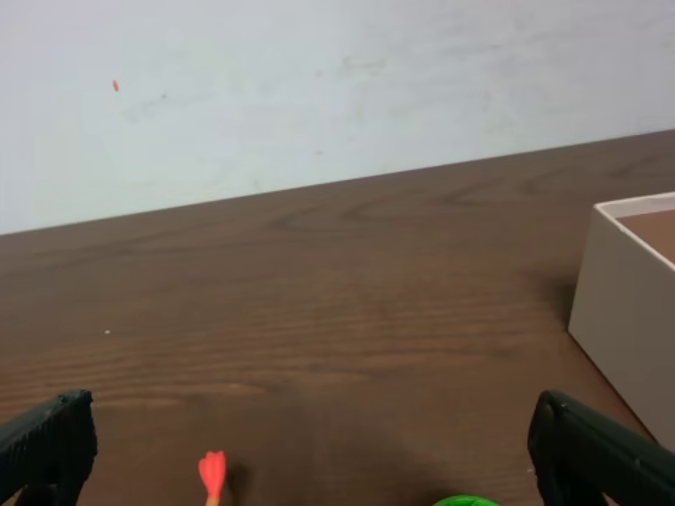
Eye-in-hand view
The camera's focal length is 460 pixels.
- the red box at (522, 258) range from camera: No red box visible.
- pale wall position in the image: (273, 85)
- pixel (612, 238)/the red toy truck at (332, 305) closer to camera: Can't see any red toy truck.
